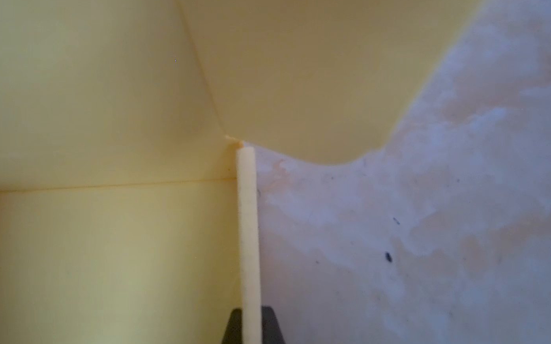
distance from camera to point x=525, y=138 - 12.1 centimeters
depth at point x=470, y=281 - 10.9 centimeters
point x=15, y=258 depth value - 10.9 centimeters
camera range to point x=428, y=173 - 12.0 centimeters
